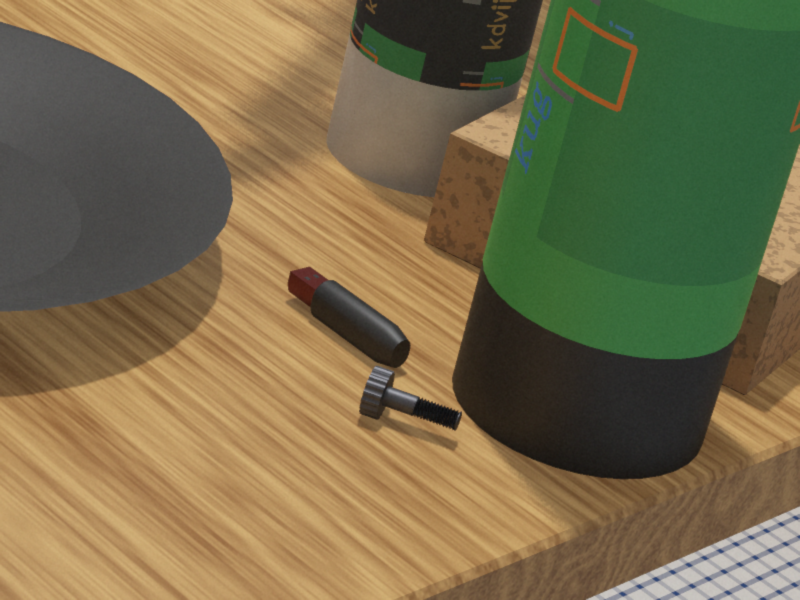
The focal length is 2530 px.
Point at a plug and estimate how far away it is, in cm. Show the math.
Position in the image: (350, 317)
Endpoints: (335, 332), (360, 299)
Apparent size = √((360 - 335)² + (332 - 299)²) = 41 px
True size ≈ 1.2 cm
Depth = focal length × true size / apparent size = 2530 × 1.2 / 41 = 74.0 cm
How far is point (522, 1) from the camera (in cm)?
82.0
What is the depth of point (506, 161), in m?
0.788
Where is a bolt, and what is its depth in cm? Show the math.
Position in the image: (402, 401)
Endpoints: (364, 388), (459, 420)
Apparent size = √((459 - 364)² + (420 - 388)²) = 100 px
True size ≈ 2.8 cm
Depth = focal length × true size / apparent size = 2530 × 2.8 / 100 = 70.8 cm
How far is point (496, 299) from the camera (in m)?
0.708
